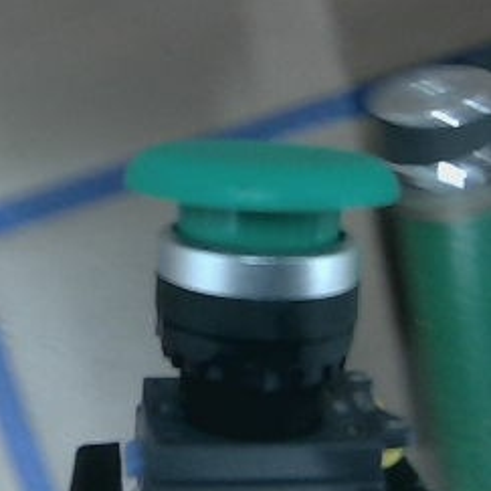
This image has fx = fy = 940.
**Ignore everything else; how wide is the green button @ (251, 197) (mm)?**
Approx. 16 millimeters.

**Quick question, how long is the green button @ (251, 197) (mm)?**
Approx. 35 millimeters.

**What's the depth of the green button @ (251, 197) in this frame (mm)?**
Approx. 130 millimeters.

